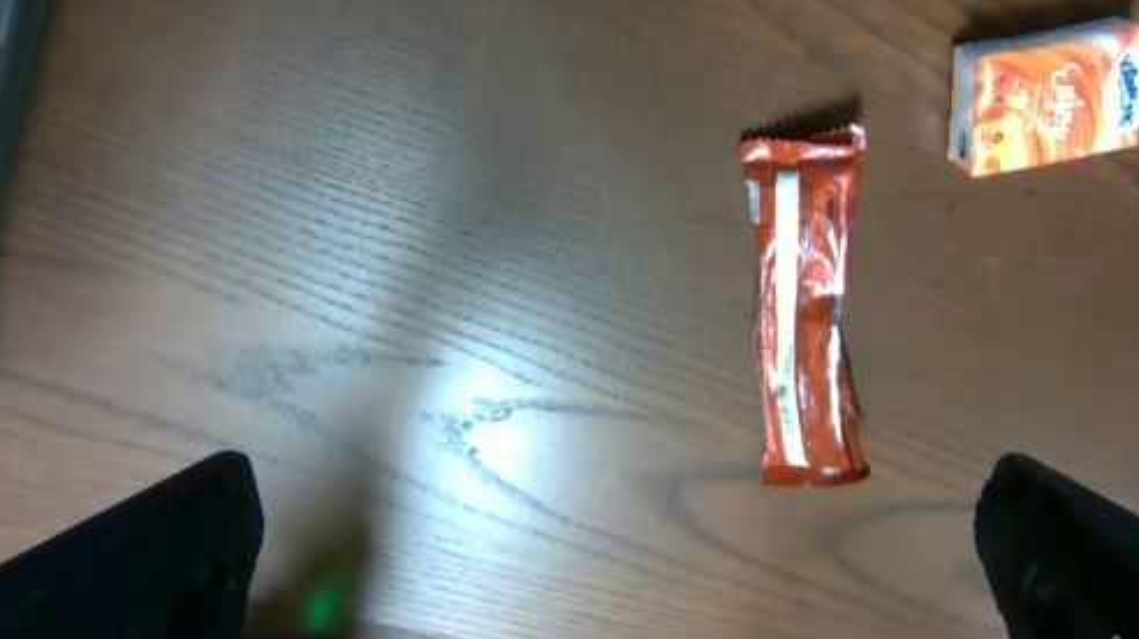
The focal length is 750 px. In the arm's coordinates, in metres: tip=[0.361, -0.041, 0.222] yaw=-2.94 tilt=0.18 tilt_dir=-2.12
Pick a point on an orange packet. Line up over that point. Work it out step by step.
Orange packet: at (1052, 86)
Spot straight below the gripper: (545, 134)
Error right in the image ≈ 0.199 m
Error up in the image ≈ 0.025 m
Image right, in the arm's axes = (cos(yaw), sin(yaw)) = (cos(-2.94), sin(-2.94)) = (-0.980, -0.200)
Image up, in the arm's axes = (-sin(yaw), cos(yaw)) = (0.200, -0.980)
Move = error right × image right + error up × image up = 0.199 × (-0.980, -0.200) + 0.025 × (0.200, -0.980) = (-0.190, -0.064) m
Target = tip + move = (0.361, -0.041) + (-0.190, -0.064) = (0.171, -0.105) m
Distance to move = √((-0.190)² + (-0.064)²) = 0.200 m
Lined up before the move (within 0.02 m)? 0.200 ≥ 0.02, so no
